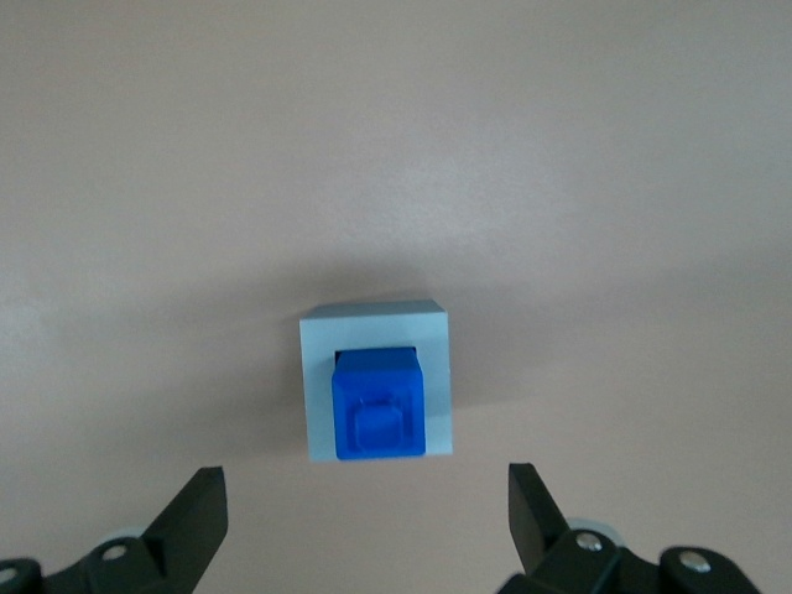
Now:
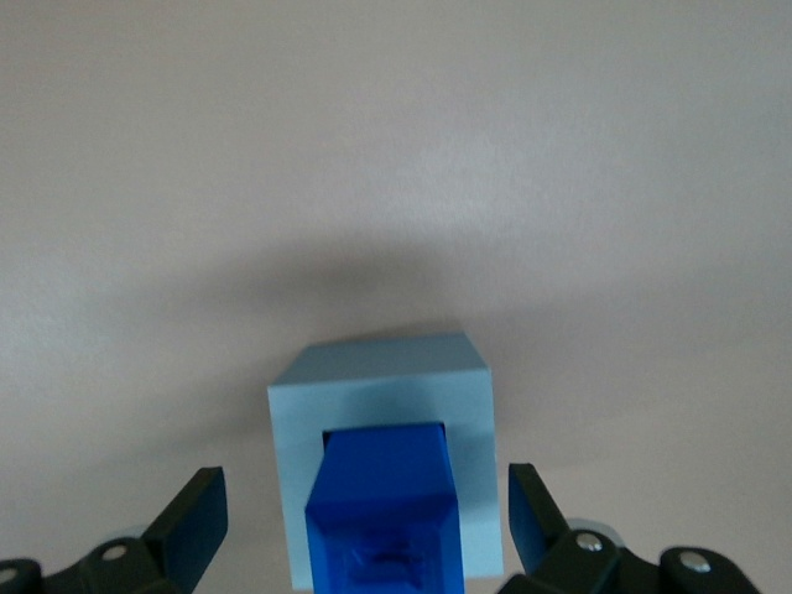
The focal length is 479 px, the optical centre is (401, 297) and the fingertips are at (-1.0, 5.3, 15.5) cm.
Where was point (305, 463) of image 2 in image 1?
[322, 373]
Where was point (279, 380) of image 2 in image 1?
[306, 317]
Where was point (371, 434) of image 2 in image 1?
[368, 352]
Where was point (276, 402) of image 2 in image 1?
[305, 331]
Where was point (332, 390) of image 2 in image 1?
[341, 325]
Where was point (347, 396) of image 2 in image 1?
[351, 329]
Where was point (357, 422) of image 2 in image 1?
[358, 345]
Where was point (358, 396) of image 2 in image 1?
[359, 329]
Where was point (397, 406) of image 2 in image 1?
[385, 335]
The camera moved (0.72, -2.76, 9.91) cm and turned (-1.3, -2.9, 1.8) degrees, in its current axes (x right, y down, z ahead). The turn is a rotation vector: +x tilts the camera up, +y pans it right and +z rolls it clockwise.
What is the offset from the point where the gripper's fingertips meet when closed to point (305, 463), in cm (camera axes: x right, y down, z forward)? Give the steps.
Same point in image 1: (322, 373)
Lens distortion: small
Without the rotation = (322, 373) rotated by (1.3, 2.9, -1.8) degrees = (349, 363)
Parallax in y = 363 - 463 = -100 px
Pixels from centre = 363 - 297 = 66 px
Depth = (focal length * move down - pixels from centre * move ahead) / parallax = (479 * (-2.76) - 66 * 9.91) / (-100) = (-1322.04 - 654.06) / (-100) = -1976.1 / (-100) = 19.8 cm
Right of the camera = (x - centre x) * depth / focal length = (305 - 401) * 19.8 / 479 = -4.0 cm
Down from the camera = (y - centre y) * depth / focal length = (463 - 297) * 19.8 / 479 = 6.9 cm
Offset = (right, down, depth) - fingertips = (-4.0, 6.9, 19.8) - (-1.0, 5.3, 15.5) = (-3.0, 1.6, 4.3) cm
Between the fingers? no
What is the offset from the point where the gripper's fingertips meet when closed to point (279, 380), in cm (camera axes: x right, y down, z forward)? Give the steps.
Same point in image 1: (306, 317)
Lens distortion: small
Without the rotation = (306, 317) rotated by (1.3, 2.9, -1.8) degrees = (332, 309)
Parallax in y = 309 - 380 = -71 px
Pixels from centre = 309 - 297 = 12 px
Depth = (focal length * move down - pixels from centre * move ahead) / parallax = (479 * (-2.76) - 12 * 9.91) / (-71) = (-1322.04 - 118.92) / (-71) = -1440.96 / (-71) = 20.3 cm
Right of the camera = (x - centre x) * depth / focal length = (279 - 401) * 20.3 / 479 = -5.2 cm
Down from the camera = (y - centre y) * depth / focal length = (380 - 297) * 20.3 / 479 = 3.5 cm
Offset = (right, down, depth) - fingertips = (-5.2, 3.5, 20.3) - (-1.0, 5.3, 15.5) = (-4.2, -1.8, 4.8) cm
Between the fingers? no
